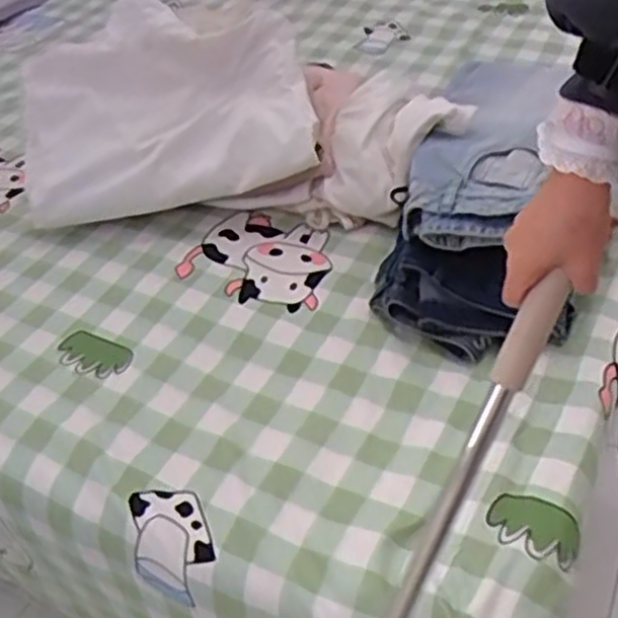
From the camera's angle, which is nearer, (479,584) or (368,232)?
(479,584)

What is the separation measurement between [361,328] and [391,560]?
0.34 metres

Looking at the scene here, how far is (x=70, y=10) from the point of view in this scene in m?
2.13

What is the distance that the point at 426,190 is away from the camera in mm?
940

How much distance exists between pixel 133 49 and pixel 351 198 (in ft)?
1.31

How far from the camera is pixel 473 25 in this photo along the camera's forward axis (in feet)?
5.48

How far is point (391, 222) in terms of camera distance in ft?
3.72

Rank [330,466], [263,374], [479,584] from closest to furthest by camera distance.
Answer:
[479,584], [330,466], [263,374]

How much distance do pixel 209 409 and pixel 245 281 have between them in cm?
23.5

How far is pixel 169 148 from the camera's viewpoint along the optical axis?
113.3cm

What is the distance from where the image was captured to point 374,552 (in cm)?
72.5

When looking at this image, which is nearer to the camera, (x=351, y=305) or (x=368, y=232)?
(x=351, y=305)

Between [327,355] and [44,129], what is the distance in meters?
0.59

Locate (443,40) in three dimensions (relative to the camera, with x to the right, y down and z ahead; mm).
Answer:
(302, -604, 1660)

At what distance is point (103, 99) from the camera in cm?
111.8

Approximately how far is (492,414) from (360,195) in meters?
0.62

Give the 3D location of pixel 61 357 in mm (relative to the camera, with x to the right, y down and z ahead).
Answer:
(-338, 66, 1005)

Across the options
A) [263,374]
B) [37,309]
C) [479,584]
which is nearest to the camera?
[479,584]

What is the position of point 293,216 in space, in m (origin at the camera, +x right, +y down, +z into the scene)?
(-0.025, -0.149, 1.188)

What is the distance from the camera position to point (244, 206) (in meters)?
1.24

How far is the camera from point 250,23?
1.13m

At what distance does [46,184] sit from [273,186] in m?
0.36
